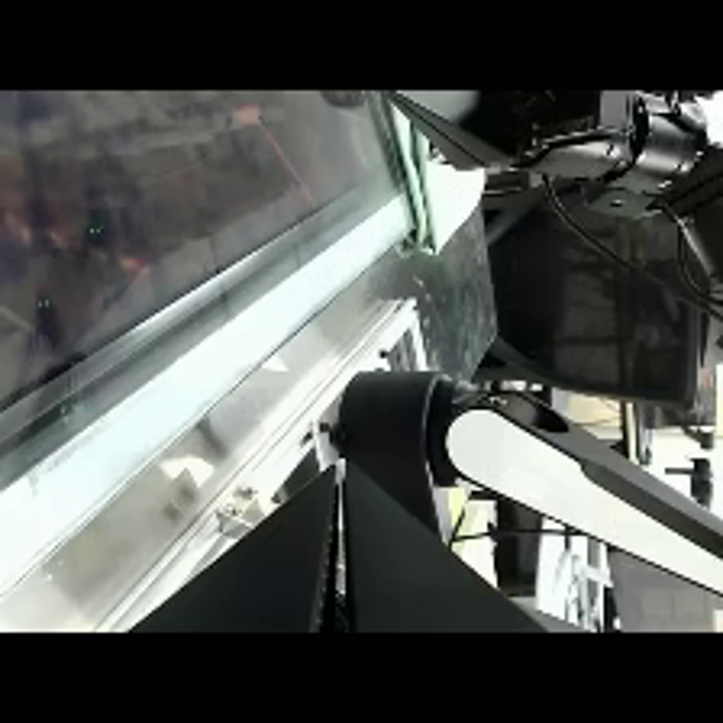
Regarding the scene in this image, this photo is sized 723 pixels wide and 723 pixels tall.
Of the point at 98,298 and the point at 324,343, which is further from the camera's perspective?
the point at 324,343

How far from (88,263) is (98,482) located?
11.1 cm

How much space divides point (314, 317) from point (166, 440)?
8.05 inches

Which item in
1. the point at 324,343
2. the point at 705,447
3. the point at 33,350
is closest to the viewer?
the point at 33,350

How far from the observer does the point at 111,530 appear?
1.319 feet

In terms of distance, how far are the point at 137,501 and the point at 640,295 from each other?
1.299 meters

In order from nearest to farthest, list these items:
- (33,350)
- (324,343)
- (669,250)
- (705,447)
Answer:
(33,350) → (324,343) → (669,250) → (705,447)

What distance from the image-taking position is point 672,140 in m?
0.456

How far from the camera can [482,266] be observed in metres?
1.054

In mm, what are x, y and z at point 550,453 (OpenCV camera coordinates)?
(142, 53, 515)

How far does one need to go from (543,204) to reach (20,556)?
4.595 ft

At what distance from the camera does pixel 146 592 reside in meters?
0.422

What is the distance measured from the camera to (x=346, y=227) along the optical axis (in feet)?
2.206

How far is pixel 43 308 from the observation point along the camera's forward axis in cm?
36.5

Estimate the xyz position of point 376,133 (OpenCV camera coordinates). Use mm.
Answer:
(37, -227, 732)

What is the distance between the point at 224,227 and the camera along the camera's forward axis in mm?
503

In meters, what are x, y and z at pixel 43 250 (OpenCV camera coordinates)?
(-0.138, -0.058, 0.365)

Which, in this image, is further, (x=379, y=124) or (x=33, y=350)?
(x=379, y=124)

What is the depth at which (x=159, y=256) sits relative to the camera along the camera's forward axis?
17.43 inches

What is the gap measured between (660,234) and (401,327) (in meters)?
0.936

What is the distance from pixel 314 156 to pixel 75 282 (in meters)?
0.291

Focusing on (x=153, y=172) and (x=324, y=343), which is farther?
(x=324, y=343)

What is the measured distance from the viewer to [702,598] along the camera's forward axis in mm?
1516
